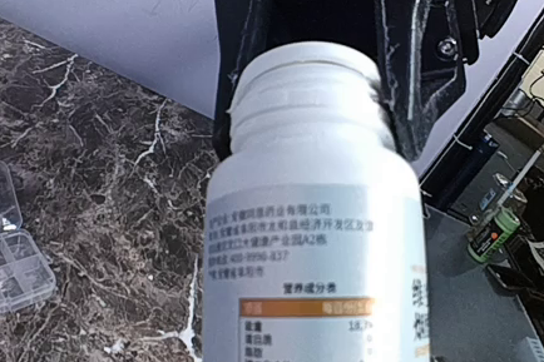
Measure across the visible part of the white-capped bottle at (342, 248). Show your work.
Actual size ≈ 4.4 cm
Edges: (206, 248), (424, 248)
Apparent size = 424 − 206 = 218 px
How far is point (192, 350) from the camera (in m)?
0.341
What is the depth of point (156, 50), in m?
0.710
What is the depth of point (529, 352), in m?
0.604
